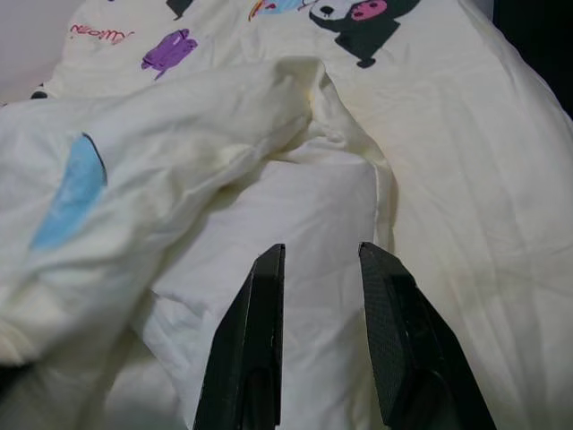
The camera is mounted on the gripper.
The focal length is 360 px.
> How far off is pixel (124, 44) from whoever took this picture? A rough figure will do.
Its depth is about 62 centimeters.
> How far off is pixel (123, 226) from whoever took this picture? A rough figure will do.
Its depth is about 18 centimeters.
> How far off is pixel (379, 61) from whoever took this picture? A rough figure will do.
Its depth is about 32 centimeters.
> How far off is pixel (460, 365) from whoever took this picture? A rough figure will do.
Its depth is about 7 centimeters.
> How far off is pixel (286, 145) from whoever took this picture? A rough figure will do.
Its depth is about 20 centimeters.
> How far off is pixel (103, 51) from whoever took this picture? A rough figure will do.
Its depth is about 62 centimeters.
